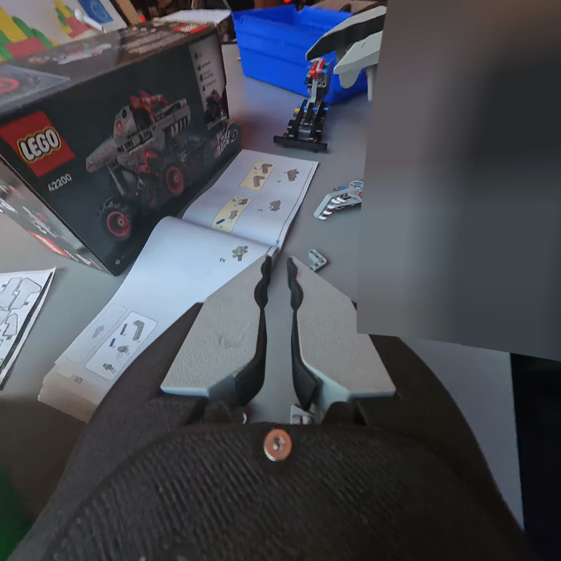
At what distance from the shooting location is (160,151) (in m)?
0.241

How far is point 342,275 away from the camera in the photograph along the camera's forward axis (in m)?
0.249

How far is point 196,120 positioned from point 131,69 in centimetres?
8.7

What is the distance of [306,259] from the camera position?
0.855 ft

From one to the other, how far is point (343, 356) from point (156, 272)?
0.701 ft

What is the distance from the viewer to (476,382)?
19.1 cm

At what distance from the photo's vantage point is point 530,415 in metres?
0.216

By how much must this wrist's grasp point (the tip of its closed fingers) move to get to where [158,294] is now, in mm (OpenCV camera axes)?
(-115, 28, 70)

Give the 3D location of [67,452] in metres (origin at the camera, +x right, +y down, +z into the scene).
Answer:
(-0.145, 0.117, 0.161)

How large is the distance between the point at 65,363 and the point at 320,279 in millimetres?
220

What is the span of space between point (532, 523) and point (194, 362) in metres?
0.283

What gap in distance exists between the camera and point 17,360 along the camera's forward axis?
194mm

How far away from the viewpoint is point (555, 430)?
210mm

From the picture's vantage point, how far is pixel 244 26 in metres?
0.493

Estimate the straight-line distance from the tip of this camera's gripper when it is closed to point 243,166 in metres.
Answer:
0.263

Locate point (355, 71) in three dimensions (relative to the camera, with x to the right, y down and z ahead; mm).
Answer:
(91, -254, 287)

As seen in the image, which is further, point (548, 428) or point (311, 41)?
point (311, 41)

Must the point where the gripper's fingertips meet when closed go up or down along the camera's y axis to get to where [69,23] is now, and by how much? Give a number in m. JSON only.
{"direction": "up", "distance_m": 0.274}

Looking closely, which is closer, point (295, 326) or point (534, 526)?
point (295, 326)

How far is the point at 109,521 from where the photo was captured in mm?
40

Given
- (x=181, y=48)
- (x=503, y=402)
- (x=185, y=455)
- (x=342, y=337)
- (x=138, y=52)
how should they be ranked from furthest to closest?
(x=181, y=48), (x=138, y=52), (x=503, y=402), (x=342, y=337), (x=185, y=455)

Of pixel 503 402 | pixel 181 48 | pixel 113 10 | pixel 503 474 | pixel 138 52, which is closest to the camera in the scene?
pixel 503 474

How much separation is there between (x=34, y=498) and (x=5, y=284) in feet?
0.646

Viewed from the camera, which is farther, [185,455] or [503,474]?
[503,474]

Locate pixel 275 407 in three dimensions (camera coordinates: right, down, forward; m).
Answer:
(-0.004, 0.096, 0.179)

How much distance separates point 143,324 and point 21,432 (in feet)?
0.333

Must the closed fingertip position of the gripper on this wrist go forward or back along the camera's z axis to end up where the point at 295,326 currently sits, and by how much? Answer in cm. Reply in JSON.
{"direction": "back", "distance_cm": 6.6}
